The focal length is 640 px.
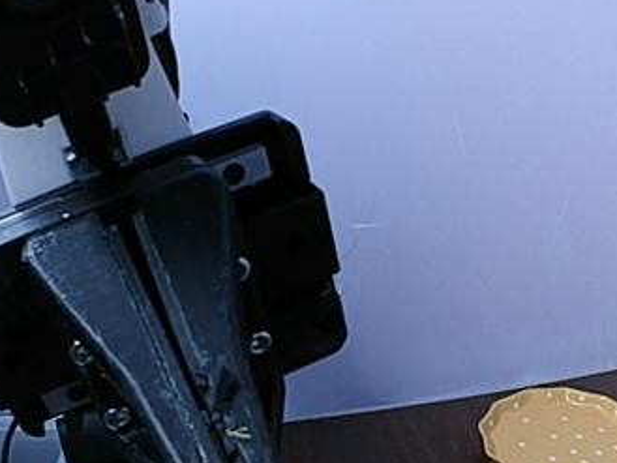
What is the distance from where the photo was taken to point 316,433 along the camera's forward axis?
0.702m

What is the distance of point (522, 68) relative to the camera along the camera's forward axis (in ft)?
2.423

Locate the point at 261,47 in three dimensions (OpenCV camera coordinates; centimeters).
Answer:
(-5.0, -20.4, 68.6)

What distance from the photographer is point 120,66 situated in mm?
125

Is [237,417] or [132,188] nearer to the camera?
[237,417]

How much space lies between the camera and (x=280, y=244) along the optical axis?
168 mm

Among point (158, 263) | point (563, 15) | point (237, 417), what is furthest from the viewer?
point (563, 15)

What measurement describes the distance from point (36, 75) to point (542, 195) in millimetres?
759

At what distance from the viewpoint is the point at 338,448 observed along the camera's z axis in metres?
0.667

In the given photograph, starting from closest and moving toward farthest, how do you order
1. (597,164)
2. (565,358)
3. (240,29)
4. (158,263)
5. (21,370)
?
1. (158,263)
2. (21,370)
3. (240,29)
4. (597,164)
5. (565,358)

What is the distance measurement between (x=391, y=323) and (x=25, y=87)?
716mm

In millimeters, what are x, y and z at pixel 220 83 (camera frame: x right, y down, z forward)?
(-96, -165, 690)

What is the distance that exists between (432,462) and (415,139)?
36.6 cm

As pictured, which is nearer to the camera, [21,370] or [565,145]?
[21,370]

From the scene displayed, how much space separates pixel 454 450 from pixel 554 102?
43.9cm

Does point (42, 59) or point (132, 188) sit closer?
point (42, 59)

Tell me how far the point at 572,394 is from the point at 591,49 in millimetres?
429

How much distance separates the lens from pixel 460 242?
785mm

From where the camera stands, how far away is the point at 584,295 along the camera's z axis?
2.737 ft

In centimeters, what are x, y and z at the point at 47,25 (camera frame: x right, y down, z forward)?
(-4.9, -4.0, 11.1)

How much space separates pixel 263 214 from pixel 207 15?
56.1 cm

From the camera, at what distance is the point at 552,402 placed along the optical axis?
0.695m

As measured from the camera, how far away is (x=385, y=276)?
0.782 m
